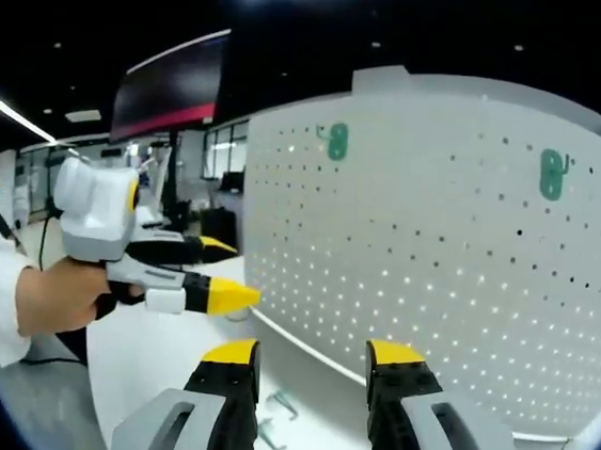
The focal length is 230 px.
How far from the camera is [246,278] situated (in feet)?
1.400

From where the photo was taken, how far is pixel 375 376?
2.48 inches

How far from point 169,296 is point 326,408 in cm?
23.6

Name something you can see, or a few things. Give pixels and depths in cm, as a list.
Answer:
- wall screen (170, 85): 57.3 cm

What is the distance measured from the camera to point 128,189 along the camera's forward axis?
5.21 inches

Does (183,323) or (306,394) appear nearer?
(306,394)

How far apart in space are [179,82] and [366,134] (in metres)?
0.701

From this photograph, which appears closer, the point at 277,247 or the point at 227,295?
the point at 227,295

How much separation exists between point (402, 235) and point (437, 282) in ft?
0.196

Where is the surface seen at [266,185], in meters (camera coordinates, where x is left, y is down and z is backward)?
(0.054, -0.063, -0.348)

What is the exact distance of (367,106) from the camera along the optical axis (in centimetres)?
21.7

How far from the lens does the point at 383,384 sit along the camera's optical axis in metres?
0.058

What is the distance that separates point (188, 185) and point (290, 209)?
14.943 ft

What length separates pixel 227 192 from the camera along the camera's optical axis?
9.039 feet

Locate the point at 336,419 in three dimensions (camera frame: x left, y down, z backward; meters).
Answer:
(-0.041, 0.239, -0.199)

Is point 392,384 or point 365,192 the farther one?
point 365,192

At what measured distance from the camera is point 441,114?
16.5 cm

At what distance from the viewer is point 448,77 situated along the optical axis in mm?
1830
